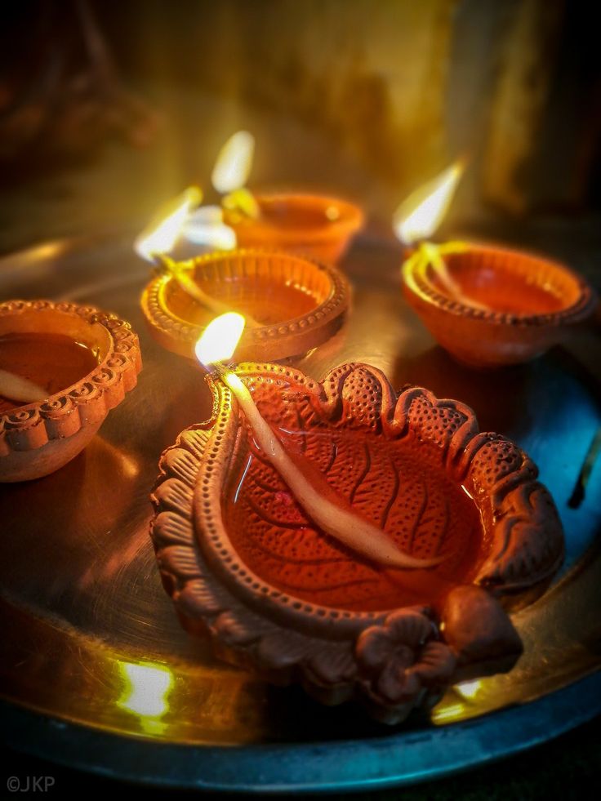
Looking at this photo, is the clay oil lamp @ (350, 533) or the lit flame @ (427, 206) farther from where the picture was taken? lit flame
How broad is the lit flame @ (427, 206) (centimeters)? 1.3
Is the clay oil lamp @ (350, 533) small enough across to fit a 4.7 cm opening? no
Can you estimate how far the clay oil lamp @ (350, 533) is from the lit flame @ (427, 206) (centimeters)? 14.3
If you measured the lit flame @ (427, 206) with a tape, what would you get along its longest side (centimeters)? 3.3
